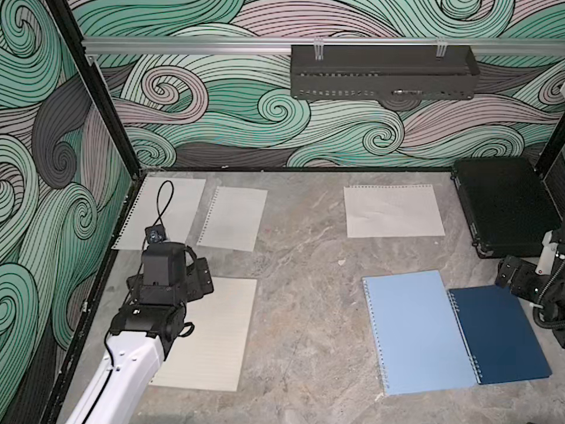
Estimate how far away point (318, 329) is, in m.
0.926
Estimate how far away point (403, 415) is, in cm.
81.5
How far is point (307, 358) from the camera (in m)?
0.886
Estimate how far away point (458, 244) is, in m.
1.068
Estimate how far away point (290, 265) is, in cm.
103.4
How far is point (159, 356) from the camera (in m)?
0.556
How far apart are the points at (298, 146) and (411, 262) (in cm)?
45.5
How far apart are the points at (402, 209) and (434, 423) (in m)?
0.526
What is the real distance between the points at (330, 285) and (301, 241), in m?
0.140
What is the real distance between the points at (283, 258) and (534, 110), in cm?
76.3
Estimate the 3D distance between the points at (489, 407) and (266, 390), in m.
0.435
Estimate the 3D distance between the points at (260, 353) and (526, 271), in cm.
55.0
